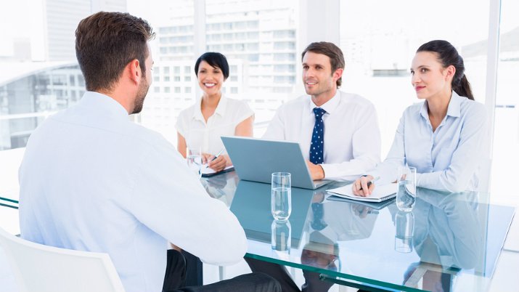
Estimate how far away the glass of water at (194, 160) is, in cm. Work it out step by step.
Edge pixels: (196, 148), (199, 177)
Physical size ≈ 13.4 cm
Apparent size = √((199 − 196)² + (177 − 148)²) = 29 px
Focal length ≈ 480 px
Depth = focal length × physical size ÷ apparent size = 480 × 13.4 ÷ 29 = 221.8 cm
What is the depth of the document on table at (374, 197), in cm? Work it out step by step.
Edge pixels: (327, 192), (398, 191)
Physical size ≈ 29.6 cm
Apparent size = √((398 − 327)² + (192 − 191)²) = 71 px
Depth = focal length × physical size ÷ apparent size = 480 × 29.6 ÷ 71 = 200.1 cm
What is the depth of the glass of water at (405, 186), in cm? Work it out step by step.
Edge pixels: (409, 166), (404, 212)
Physical size ≈ 16.2 cm
Apparent size = √((409 − 404)² + (212 − 166)²) = 46 px
Depth = focal length × physical size ÷ apparent size = 480 × 16.2 ÷ 46 = 169.0 cm
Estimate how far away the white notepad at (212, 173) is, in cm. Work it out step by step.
Edge pixels: (201, 171), (234, 170)
Physical size ≈ 17.5 cm
Apparent size = √((234 − 201)² + (171 − 170)²) = 33 px
Depth = focal length × physical size ÷ apparent size = 480 × 17.5 ÷ 33 = 254.5 cm
